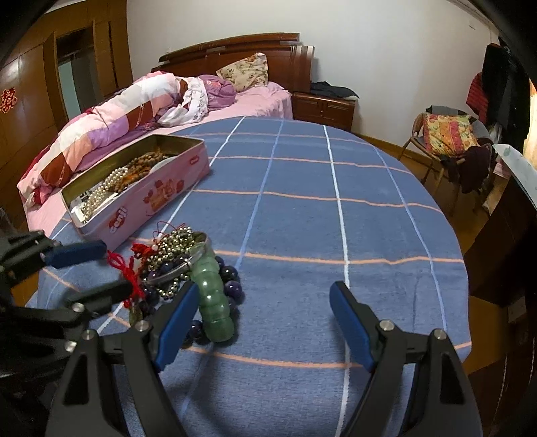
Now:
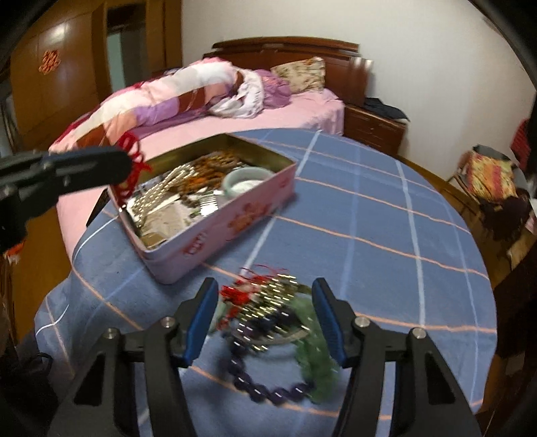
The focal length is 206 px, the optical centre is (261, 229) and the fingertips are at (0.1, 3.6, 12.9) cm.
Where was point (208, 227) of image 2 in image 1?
[125, 203]
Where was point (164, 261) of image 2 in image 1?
[95, 235]
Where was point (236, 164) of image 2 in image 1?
[162, 157]
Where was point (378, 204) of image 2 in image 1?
[296, 163]
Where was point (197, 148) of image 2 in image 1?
[131, 152]
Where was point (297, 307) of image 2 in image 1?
[192, 251]
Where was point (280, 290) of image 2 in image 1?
[178, 240]
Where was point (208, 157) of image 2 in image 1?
[140, 158]
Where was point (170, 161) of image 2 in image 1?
[110, 167]
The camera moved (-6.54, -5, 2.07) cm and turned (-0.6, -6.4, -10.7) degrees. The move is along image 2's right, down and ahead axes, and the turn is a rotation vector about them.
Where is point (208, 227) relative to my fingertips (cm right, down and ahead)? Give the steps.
Match in image 1: (125, 203)
Lens distortion: too large to triangulate
Depth by eye: about 16.9 cm
Right of the camera = (x - centre x) * depth / focal length = (208 - 261) * 16.9 / 206 = -4.3 cm
Down from the camera = (y - centre y) * depth / focal length = (227 - 229) * 16.9 / 206 = -0.2 cm
Offset = (right, down, depth) - fingertips = (-4.3, -0.2, 16.9) - (0.1, 3.6, 12.9) = (-4.4, -3.8, 4.0) cm
Is that point where the fingertips would close? no
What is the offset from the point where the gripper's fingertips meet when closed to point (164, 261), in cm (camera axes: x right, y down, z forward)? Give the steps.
Match in image 1: (95, 235)
Lens distortion: too large to triangulate
Depth by eye: about 14.6 cm
Right of the camera: about -7.5 cm
Down from the camera: about 2.4 cm
Offset = (right, down, depth) - fingertips = (-7.5, 2.4, 14.6) - (0.1, 3.6, 12.9) = (-7.6, -1.2, 1.7) cm
Is that point where the fingertips would close? no
